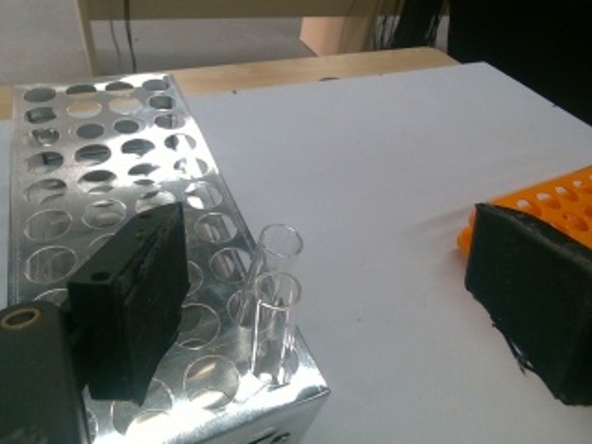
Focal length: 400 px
Which has the larger depth value, the spot at (x=398, y=97) or the spot at (x=363, y=226)? Use a full sentence.
For the spot at (x=398, y=97) versus the spot at (x=363, y=226), the deeper object is the spot at (x=398, y=97).

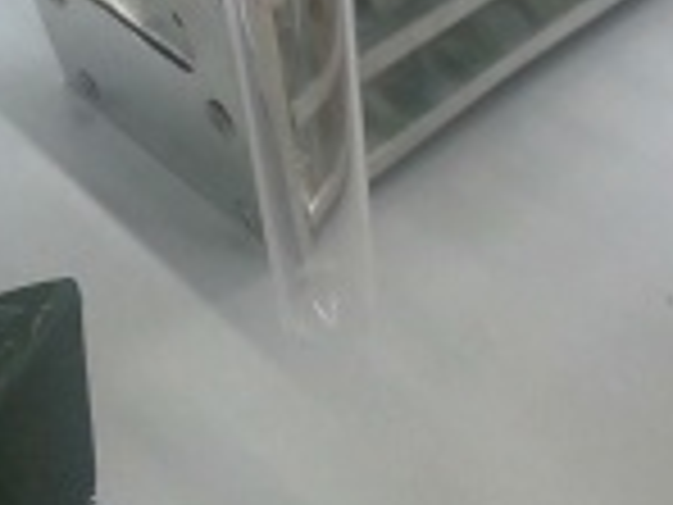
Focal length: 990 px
Which has the larger depth value, the spot at (x=111, y=375) or the spot at (x=602, y=47)? Use a full sentence.
For the spot at (x=111, y=375) versus the spot at (x=602, y=47), the deeper object is the spot at (x=602, y=47).

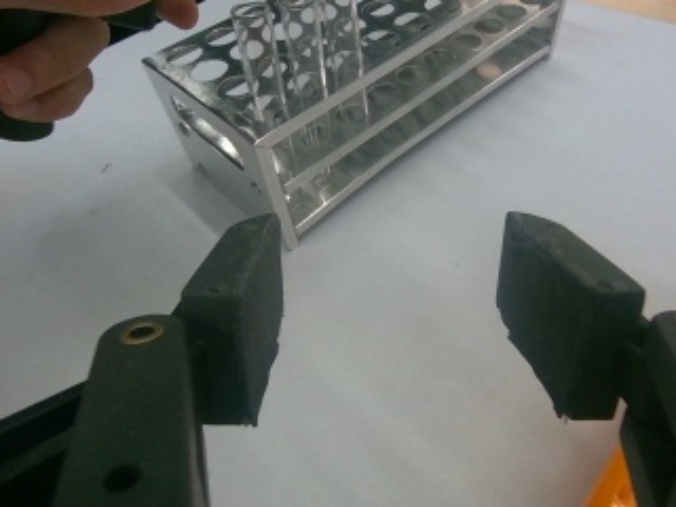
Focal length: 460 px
Which has the larger depth value, the spot at (x=527, y=43) or the spot at (x=484, y=377)? Use a full sentence.
For the spot at (x=527, y=43) versus the spot at (x=484, y=377), the deeper object is the spot at (x=527, y=43).

